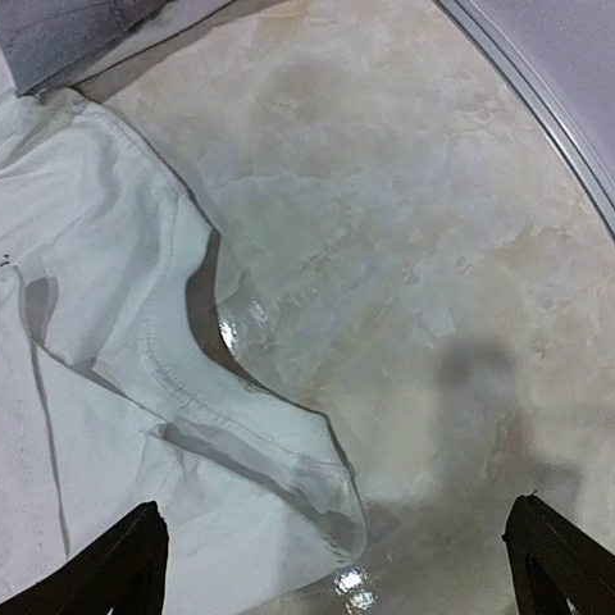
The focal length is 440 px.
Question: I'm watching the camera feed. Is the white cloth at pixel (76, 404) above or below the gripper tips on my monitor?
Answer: In the photo, the white cloth at pixel (76, 404) is above the gripper tips.

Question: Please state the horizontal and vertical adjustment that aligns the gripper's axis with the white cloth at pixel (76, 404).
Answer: To line the gripper up with the white cloth at pixel (76, 404) in its own frame, it should move 133 millimetres left and 41 millimetres down.

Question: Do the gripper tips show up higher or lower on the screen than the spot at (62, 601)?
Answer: In the picture, the gripper tips appear higher than the spot at (62, 601).

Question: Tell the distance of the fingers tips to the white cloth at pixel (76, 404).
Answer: About 169 millimetres from the white cloth at pixel (76, 404).

